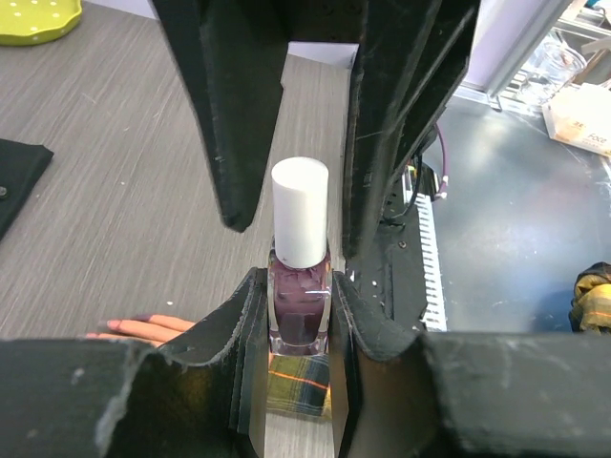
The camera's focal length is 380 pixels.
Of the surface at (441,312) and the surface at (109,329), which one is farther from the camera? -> The surface at (441,312)
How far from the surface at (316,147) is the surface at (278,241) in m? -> 0.479 m
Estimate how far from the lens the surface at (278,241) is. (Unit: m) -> 0.112 m
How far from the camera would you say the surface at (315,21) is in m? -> 0.132 m
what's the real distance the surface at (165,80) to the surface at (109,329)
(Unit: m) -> 0.395 m
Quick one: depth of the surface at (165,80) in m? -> 0.579 m
